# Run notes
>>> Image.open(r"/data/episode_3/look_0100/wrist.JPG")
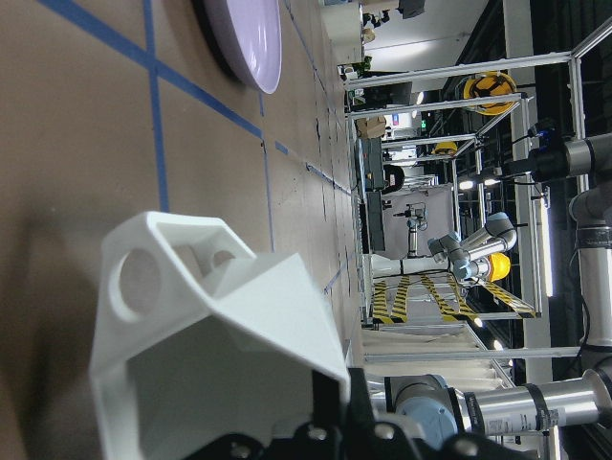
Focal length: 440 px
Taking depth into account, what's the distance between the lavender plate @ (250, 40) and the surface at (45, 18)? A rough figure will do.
~296 mm
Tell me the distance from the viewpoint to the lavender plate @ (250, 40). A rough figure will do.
~438 mm
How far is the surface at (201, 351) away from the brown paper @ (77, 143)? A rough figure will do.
~97 mm
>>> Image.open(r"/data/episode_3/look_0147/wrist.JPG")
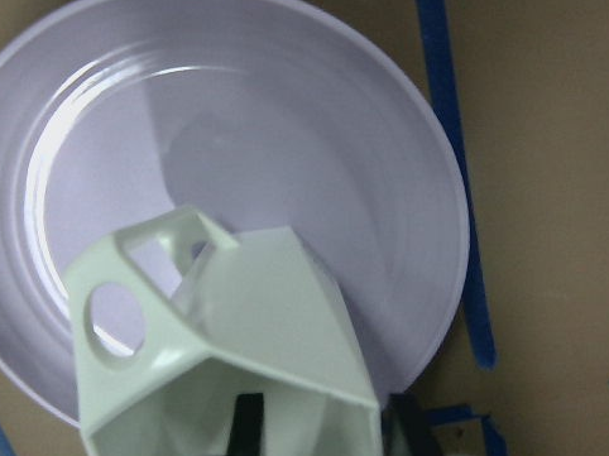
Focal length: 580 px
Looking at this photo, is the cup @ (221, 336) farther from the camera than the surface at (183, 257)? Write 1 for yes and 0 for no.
0
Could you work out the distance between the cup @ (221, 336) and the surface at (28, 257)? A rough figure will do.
~132 mm
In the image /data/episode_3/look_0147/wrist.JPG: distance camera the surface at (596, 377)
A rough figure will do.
~274 mm
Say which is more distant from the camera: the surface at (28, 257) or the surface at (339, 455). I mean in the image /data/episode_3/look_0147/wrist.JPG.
the surface at (28, 257)
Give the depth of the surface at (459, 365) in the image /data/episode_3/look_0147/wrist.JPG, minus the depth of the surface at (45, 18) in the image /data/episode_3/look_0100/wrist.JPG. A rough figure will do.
106 mm
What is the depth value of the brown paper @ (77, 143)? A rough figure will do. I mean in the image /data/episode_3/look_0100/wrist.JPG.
~179 mm
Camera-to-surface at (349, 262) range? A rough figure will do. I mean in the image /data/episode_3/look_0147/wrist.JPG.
~243 mm
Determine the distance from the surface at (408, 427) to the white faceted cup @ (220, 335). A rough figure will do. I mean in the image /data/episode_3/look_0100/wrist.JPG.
~76 mm
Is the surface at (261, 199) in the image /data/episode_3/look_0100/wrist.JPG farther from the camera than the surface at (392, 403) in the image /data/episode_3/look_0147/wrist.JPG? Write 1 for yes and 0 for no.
1
